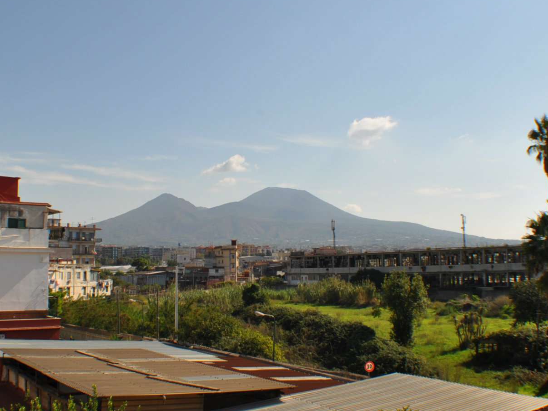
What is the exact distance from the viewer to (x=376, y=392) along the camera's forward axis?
1453 cm

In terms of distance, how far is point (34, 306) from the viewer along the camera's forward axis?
33.0 metres

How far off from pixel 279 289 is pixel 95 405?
71437 mm

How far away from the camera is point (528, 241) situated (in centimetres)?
3039

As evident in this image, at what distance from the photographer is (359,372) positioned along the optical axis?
31.8 meters

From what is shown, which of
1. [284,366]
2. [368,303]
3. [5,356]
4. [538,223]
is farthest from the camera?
[368,303]

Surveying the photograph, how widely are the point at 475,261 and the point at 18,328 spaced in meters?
60.0

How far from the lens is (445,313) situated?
5215 cm

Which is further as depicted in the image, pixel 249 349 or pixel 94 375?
pixel 249 349

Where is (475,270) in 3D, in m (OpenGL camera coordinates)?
(23.49, -7.60, -73.02)

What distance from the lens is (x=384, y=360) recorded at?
101ft

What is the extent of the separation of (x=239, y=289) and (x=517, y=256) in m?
33.3

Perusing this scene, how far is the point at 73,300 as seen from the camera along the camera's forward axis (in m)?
48.7

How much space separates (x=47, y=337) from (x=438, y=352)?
22058 mm

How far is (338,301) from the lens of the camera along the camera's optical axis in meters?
59.9

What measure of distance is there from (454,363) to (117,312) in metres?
20.9

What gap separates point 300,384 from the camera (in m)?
16.6

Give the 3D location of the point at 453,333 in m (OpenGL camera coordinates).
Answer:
(11.81, -8.47, -41.24)

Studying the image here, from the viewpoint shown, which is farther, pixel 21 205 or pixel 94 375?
pixel 21 205

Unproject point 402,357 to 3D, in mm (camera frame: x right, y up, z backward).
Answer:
(6385, -7566, -31036)

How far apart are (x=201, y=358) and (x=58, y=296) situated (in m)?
29.0

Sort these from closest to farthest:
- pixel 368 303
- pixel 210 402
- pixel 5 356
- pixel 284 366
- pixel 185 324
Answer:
pixel 210 402 → pixel 5 356 → pixel 284 366 → pixel 185 324 → pixel 368 303

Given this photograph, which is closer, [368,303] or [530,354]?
[530,354]
